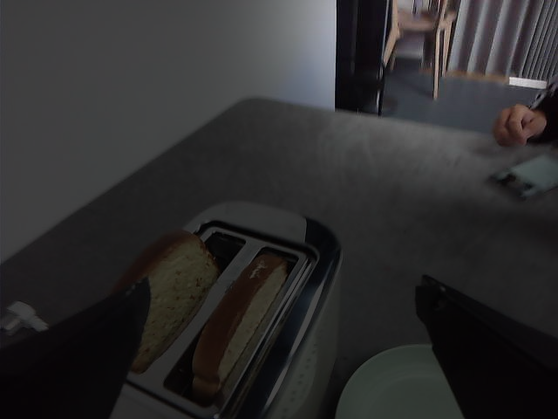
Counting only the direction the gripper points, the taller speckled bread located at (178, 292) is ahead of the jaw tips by 0.155 metres.
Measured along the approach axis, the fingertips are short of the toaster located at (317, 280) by 0.167 metres.
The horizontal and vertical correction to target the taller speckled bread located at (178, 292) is 0.085 metres to the left and 0.099 metres down.
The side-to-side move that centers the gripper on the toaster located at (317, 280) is 0.026 metres to the right.
